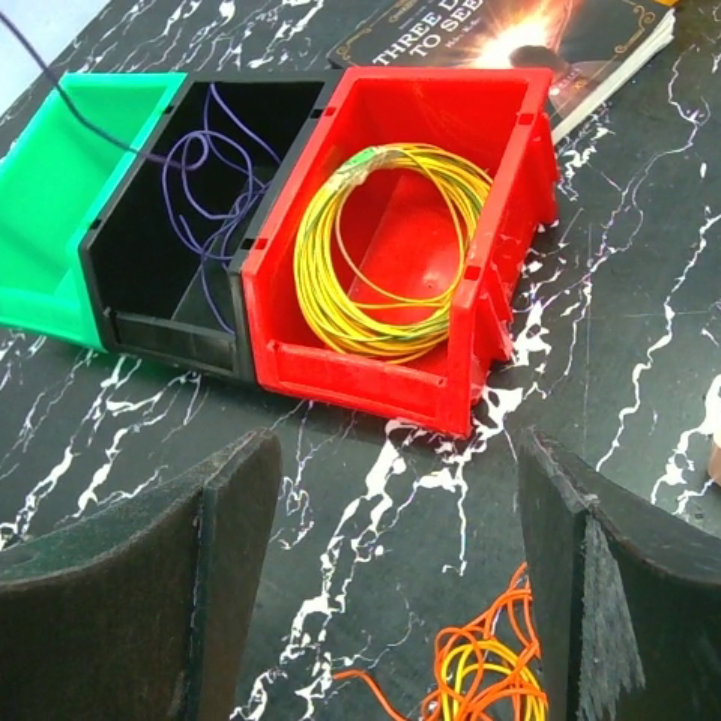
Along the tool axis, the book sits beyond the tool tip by 34 cm.
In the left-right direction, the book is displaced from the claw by 12 cm to the right.
